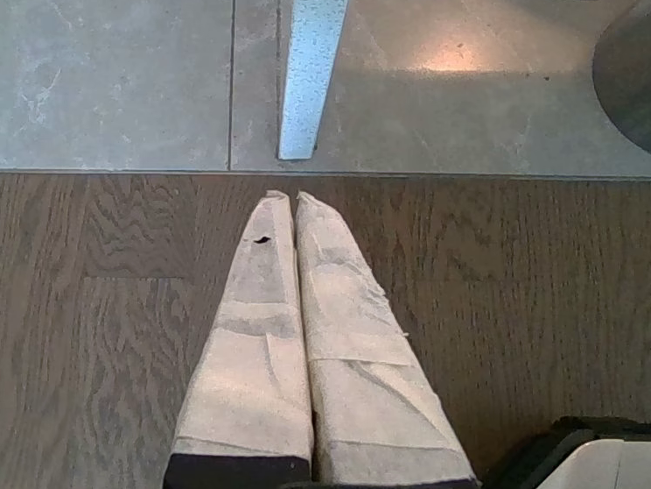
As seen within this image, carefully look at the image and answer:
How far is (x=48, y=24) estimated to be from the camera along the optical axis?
2.402 feet

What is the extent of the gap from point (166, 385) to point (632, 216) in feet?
1.979

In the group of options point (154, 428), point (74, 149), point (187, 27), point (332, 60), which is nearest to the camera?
point (332, 60)

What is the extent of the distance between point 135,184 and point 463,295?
42.4 cm

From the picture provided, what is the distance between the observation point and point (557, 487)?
1.376 feet

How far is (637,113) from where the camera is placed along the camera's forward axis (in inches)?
29.76

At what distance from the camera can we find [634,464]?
1.390ft

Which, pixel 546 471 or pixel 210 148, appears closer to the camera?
pixel 546 471

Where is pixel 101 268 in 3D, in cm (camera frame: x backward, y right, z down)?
(-65.4, -27.1, 2.9)

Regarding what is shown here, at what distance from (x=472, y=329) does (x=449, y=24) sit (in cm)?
41.2

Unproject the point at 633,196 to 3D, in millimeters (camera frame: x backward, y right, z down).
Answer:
(-772, 377, -59)

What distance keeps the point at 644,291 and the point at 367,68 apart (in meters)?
0.433

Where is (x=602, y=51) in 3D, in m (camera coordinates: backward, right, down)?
(-0.796, 0.352, -0.250)

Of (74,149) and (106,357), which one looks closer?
(106,357)

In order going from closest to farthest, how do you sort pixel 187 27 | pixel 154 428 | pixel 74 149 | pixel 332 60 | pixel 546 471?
pixel 546 471
pixel 332 60
pixel 154 428
pixel 74 149
pixel 187 27

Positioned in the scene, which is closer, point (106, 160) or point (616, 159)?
point (106, 160)

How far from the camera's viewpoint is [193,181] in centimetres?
70.2

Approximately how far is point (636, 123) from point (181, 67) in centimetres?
57.8

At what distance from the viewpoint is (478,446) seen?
67.4 cm

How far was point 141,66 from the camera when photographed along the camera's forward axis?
0.734 meters

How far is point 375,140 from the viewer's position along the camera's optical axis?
748 millimetres

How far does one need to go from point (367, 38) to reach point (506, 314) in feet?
1.307

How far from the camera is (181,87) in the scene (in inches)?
28.88
